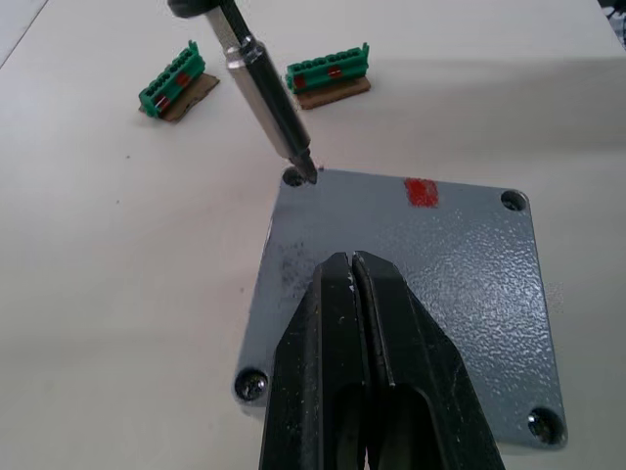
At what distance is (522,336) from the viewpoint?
9.2 cm

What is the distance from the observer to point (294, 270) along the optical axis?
3.91 inches

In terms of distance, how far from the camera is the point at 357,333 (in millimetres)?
65

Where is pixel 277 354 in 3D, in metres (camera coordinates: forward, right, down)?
(0.068, -0.006, 0.021)

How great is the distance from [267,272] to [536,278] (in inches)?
2.82

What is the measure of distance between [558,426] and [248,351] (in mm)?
69

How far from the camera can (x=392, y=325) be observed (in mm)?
68

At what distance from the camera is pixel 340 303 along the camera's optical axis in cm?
7.4

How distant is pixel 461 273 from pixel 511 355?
23mm

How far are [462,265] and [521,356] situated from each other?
26mm

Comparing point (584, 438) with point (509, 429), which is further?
point (584, 438)

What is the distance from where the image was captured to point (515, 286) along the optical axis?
10.0 cm

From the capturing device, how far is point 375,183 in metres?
0.115

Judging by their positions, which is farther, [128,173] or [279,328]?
[128,173]

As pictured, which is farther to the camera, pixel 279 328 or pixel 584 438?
pixel 584 438

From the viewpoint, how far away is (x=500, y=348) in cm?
9.0

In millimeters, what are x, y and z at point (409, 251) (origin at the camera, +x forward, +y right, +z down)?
(104, 26, 5)

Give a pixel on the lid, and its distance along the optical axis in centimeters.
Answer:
(460, 284), 9.9 centimeters
